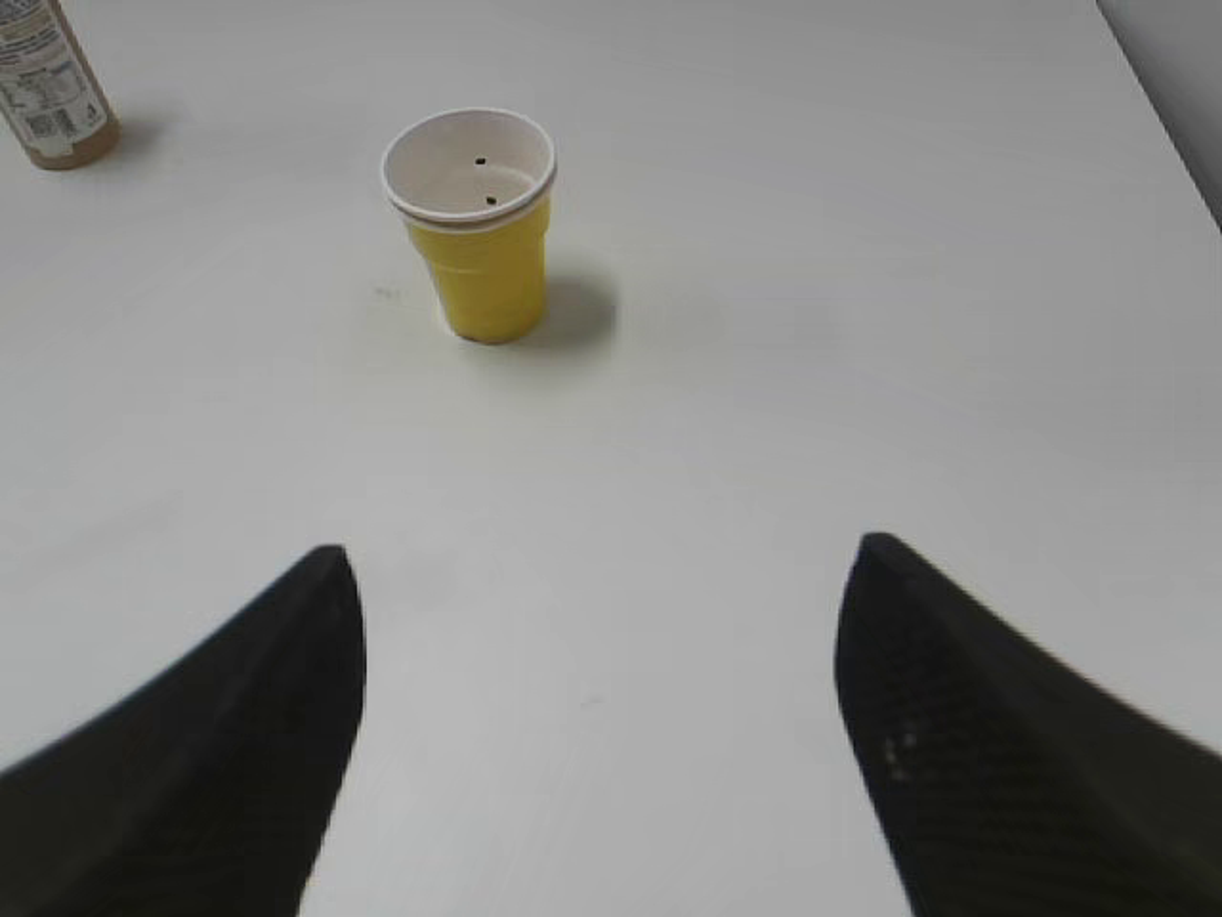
Suppose the picture is reflected across a vertical line. Would the bottle at (x=52, y=104) then sit to the left or right of the paper cup?
Right
If a tracker's offset is estimated x minus true x (rightward positive), and it put the estimate on the bottle at (x=52, y=104) when the truth was the paper cup, is the offset negative or positive?
Negative
